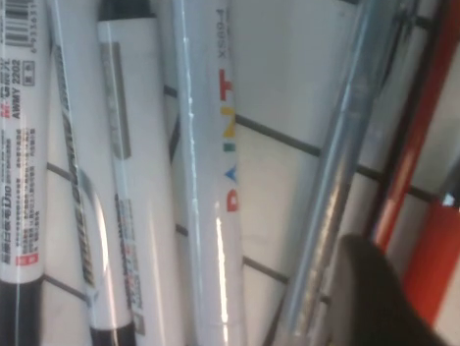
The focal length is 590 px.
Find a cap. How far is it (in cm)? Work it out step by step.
Position in the image: (122, 3)
Opposite edges: (101, 5), (149, 2)
Size in the image = √((149 − 101)² + (5 − 2)²) = 48 px
Real size ≈ 1.3 cm
Depth = focal length × real size / size in the image = 590 × 1.3 / 48 = 16.0 cm
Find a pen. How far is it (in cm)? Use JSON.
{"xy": [24, 29], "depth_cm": 17.3}
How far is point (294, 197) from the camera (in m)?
0.169
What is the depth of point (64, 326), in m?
0.212
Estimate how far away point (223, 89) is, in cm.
15.9
